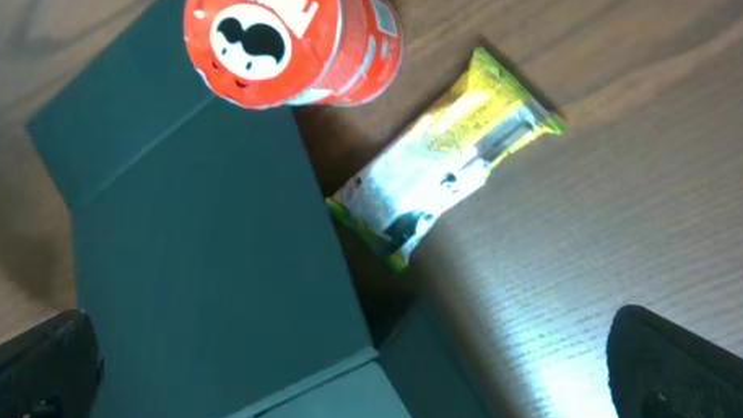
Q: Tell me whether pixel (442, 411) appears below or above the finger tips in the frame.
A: below
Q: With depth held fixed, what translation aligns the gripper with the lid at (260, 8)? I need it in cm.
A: left: 3.4cm, then up: 3.7cm
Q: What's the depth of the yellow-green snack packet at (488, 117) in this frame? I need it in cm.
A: 25.4cm
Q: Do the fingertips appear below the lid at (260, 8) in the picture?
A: yes
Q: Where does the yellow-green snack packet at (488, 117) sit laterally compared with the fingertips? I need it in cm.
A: right: 6.8cm
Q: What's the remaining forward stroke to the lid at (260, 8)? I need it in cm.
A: 14.5cm
